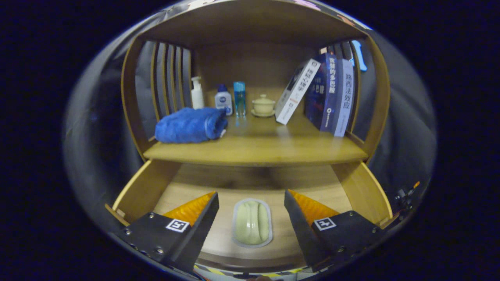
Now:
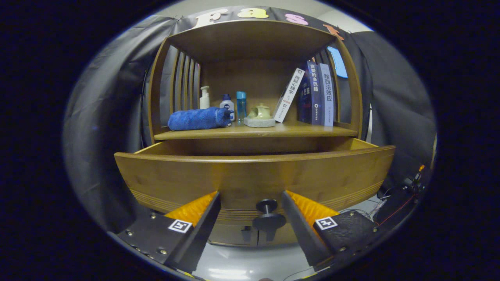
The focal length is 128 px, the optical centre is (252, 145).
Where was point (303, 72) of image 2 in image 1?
[318, 64]
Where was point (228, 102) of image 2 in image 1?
[225, 94]
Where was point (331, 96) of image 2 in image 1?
[349, 102]
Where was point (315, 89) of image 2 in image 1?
[331, 91]
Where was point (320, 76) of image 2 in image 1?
[340, 75]
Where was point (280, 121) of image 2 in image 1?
[284, 124]
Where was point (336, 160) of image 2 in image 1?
hidden
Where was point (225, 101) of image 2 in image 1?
[221, 93]
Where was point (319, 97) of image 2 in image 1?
[334, 100]
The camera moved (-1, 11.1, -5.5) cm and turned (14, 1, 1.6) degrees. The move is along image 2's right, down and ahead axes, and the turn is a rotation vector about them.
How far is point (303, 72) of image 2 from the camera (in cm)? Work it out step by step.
Match in image 1: (318, 64)
Lens distortion: too large to triangulate
Depth: about 36.7 cm
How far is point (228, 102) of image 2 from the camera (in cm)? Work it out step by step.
Match in image 1: (225, 94)
Lens distortion: too large to triangulate
Depth: about 50.8 cm
